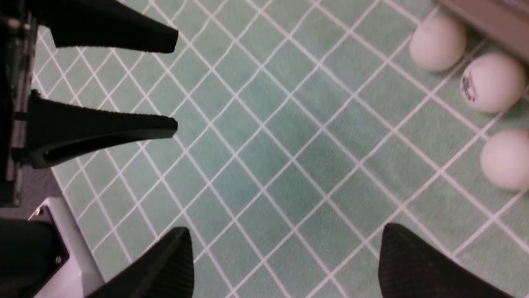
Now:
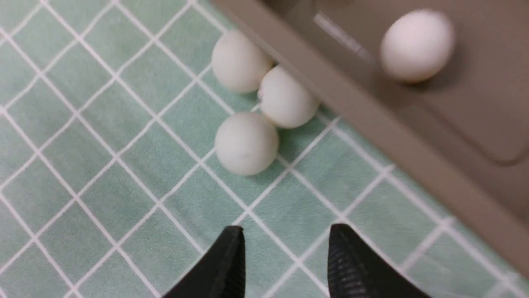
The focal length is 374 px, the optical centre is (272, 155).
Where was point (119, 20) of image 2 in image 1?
[320, 19]
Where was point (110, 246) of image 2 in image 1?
[321, 197]
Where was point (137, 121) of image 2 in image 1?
[338, 99]
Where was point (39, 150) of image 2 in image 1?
[263, 123]
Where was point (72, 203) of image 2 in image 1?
[290, 164]
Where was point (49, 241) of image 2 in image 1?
[274, 191]
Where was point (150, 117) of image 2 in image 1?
[349, 95]
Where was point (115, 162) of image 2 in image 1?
[322, 131]
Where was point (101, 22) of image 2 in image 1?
[305, 22]
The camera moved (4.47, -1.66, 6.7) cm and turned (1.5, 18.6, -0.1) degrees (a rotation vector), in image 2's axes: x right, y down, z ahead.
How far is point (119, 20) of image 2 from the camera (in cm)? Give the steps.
In image 1: (320, 19)
Lens distortion: small
Without the rotation = (320, 19) rotated by (-1.5, -18.6, 0.1) degrees = (198, 29)
Shift in x = 198 - 119 = 79 px
Pixels from centre = 198 - 272 = -74 px
Depth = (focal length * move right - pixels from centre * move ahead) / shift = (374 * 4.47 - (-74) * 6.7) / 79 = (1671.78 - (-495.8)) / 79 = 2167.58 / 79 = 27.4 cm
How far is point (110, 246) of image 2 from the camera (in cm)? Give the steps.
In image 1: (321, 197)
Lens distortion: small
Without the rotation = (321, 197) rotated by (-1.5, -18.6, 0.1) degrees = (198, 208)
Shift in x = 198 - 110 = 88 px
Pixels from centre = 198 - 272 = -74 px
Depth = (focal length * move right - pixels from centre * move ahead) / shift = (374 * 4.47 - (-74) * 6.7) / 88 = (1671.78 - (-495.8)) / 88 = 2167.58 / 88 = 24.6 cm
